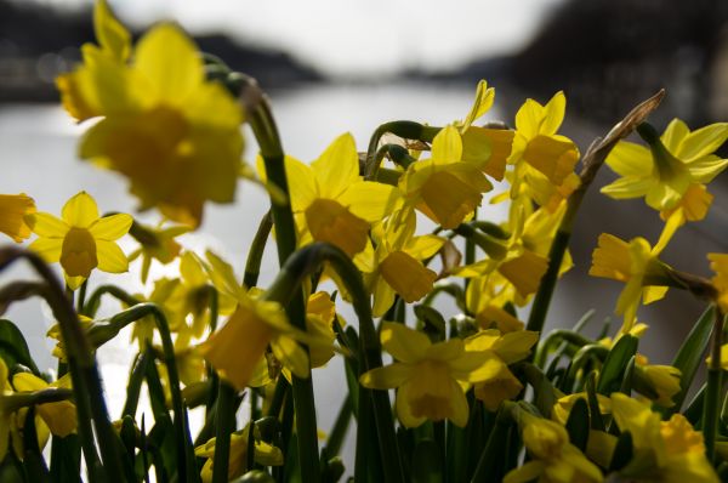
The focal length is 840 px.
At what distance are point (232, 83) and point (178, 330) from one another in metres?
0.44

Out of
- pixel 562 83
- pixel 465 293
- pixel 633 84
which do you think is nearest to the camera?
pixel 465 293

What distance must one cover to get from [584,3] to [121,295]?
20517 mm

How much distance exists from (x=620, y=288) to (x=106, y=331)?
389cm

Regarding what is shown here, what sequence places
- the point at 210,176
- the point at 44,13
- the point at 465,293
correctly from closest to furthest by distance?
the point at 210,176 < the point at 465,293 < the point at 44,13

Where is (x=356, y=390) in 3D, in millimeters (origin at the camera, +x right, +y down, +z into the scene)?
(-7, 124, 699)

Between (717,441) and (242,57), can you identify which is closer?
(717,441)

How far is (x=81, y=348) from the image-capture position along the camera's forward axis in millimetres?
395

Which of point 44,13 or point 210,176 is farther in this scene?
point 44,13

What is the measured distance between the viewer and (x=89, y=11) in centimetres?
4122

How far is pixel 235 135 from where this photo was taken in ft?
1.06

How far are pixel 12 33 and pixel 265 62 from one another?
19724mm

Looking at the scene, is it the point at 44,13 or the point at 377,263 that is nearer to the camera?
the point at 377,263

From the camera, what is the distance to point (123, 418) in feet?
2.01

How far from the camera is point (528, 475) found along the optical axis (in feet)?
1.52

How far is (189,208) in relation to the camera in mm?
329

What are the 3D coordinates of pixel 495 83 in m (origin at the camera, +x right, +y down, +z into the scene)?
(7.68, -9.24, 48.72)

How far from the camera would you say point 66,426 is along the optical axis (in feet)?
1.83

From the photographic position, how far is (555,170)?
604mm

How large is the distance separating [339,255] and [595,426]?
0.23 meters

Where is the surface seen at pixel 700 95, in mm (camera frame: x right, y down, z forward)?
(3979, -1728, 9867)

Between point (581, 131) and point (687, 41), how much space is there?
2.19 metres

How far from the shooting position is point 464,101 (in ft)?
100.0
